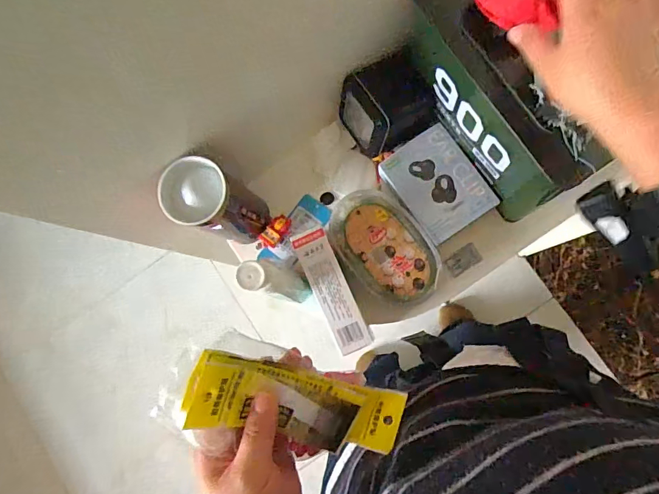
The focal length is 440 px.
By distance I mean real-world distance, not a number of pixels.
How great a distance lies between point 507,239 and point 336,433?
336mm

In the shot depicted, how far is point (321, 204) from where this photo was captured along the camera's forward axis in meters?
0.578

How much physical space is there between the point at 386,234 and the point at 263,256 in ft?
0.550

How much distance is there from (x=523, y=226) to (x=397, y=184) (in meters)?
0.160

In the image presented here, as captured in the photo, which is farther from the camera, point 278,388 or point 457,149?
point 457,149

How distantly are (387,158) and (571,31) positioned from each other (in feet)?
0.863

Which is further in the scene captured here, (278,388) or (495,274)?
(495,274)

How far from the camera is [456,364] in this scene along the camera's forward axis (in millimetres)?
378

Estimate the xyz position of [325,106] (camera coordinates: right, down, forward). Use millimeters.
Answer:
(-4, -177, 561)

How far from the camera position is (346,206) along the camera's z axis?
21.54 inches

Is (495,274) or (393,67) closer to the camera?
(393,67)

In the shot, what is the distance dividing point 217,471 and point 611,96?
36.0cm

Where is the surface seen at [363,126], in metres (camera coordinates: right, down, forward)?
(0.041, -0.143, 0.526)

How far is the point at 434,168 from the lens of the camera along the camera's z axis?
52.3cm

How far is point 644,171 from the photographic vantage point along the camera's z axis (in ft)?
0.935

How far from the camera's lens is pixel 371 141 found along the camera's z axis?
527 mm

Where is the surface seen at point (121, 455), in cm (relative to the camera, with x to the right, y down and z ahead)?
(-70.4, 71.0, 150.8)

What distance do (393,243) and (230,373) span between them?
278 millimetres

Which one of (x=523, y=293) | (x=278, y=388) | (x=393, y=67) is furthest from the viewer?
(x=523, y=293)

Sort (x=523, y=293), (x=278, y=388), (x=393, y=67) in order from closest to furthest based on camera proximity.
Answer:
(x=278, y=388) → (x=393, y=67) → (x=523, y=293)

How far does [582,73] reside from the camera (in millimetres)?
298

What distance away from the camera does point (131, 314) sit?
133.1 centimetres

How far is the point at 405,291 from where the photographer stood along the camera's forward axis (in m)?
0.505
